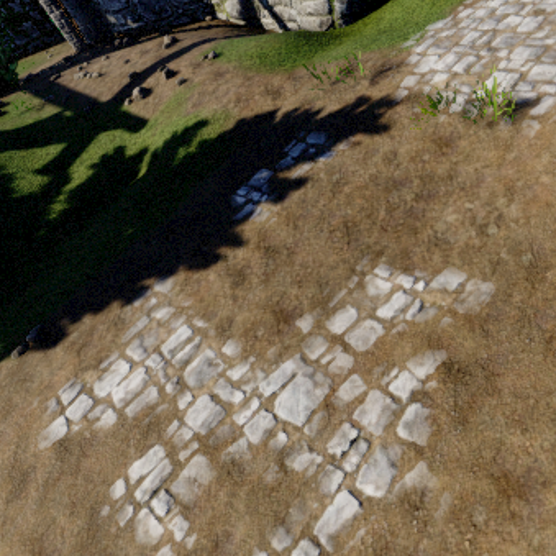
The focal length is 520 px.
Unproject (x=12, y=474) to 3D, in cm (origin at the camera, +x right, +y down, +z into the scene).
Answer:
(-248, 182, 601)

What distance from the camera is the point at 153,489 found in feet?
16.5

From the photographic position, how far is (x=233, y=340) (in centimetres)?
573

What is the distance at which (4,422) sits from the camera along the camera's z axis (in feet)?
21.5

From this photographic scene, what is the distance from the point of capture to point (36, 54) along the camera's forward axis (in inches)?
870

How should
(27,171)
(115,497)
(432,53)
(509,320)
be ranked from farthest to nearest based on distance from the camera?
(27,171)
(432,53)
(115,497)
(509,320)

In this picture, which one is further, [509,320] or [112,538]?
[112,538]

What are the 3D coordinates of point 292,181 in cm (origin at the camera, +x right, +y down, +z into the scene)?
(23, -131, 693)

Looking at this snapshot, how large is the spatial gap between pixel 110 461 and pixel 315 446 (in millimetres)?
2072

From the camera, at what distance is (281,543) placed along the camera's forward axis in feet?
13.6

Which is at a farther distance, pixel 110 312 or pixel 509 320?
pixel 110 312

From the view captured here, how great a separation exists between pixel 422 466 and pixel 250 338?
2283mm

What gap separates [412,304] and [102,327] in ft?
12.7

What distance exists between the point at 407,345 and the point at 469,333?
0.56 metres

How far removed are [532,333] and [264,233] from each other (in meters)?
3.46

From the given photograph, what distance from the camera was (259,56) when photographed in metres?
9.82

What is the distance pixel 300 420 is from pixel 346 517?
0.92 m

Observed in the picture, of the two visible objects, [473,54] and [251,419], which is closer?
[251,419]

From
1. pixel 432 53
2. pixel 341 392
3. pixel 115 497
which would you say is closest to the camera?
pixel 341 392

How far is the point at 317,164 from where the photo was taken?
688 cm

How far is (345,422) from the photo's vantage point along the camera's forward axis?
4505 mm

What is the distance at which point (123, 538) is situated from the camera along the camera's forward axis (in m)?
4.87

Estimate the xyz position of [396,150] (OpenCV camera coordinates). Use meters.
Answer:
(1.50, -1.62, 6.30)
